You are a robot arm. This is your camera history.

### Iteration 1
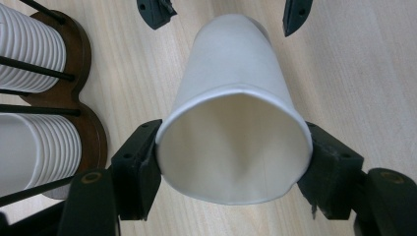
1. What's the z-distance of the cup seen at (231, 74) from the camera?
From where the picture was taken, the cup seen at (231, 74) is about 6.7 cm away.
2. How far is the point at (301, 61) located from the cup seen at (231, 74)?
The estimated distance from the cup seen at (231, 74) to the point at (301, 61) is 13.9 cm.
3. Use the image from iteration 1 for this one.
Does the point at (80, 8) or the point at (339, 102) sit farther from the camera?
As for the point at (80, 8) and the point at (339, 102), the farther away is the point at (80, 8).
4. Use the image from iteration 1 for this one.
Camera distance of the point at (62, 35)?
Seen from the camera, the point at (62, 35) lies at a depth of 22.3 cm.

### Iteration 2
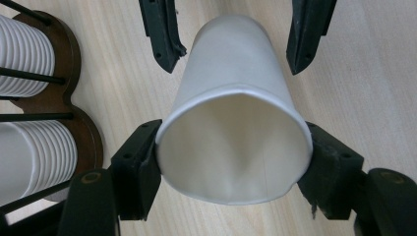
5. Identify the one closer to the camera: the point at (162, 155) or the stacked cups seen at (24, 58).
Weighing the point at (162, 155) against the stacked cups seen at (24, 58) for camera distance, the nearer is the point at (162, 155).
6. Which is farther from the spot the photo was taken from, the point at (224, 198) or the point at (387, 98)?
For the point at (224, 198) versus the point at (387, 98), the deeper object is the point at (387, 98).
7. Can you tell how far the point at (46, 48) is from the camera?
The image puts the point at (46, 48) at a depth of 21.0 cm.
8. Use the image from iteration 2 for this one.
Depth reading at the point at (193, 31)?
The depth at the point at (193, 31) is 19.8 cm.

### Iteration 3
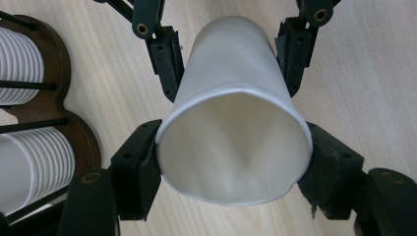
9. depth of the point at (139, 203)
From the lens, the point at (139, 203) is about 6.8 cm away.
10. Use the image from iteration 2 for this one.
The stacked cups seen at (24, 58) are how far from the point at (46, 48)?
Going straight from the point at (46, 48) to the stacked cups seen at (24, 58) covers 2.6 cm.

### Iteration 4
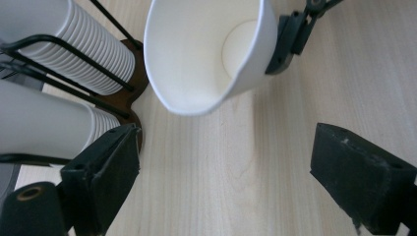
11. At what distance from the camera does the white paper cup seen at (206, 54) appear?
In this image, the depth of the white paper cup seen at (206, 54) is roughly 16.0 cm.
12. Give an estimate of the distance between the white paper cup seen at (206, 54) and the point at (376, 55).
The white paper cup seen at (206, 54) and the point at (376, 55) sit about 16.7 cm from each other.
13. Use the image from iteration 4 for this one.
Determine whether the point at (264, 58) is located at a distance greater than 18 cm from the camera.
no
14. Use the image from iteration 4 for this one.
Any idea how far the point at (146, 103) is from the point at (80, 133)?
Measured in 3D, the distance from the point at (146, 103) to the point at (80, 133) is 8.6 cm.
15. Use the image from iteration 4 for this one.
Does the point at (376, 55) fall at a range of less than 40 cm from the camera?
yes
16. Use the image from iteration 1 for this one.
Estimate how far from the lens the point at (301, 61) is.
Relative to the camera, the point at (301, 61) sits at a depth of 18.1 cm.
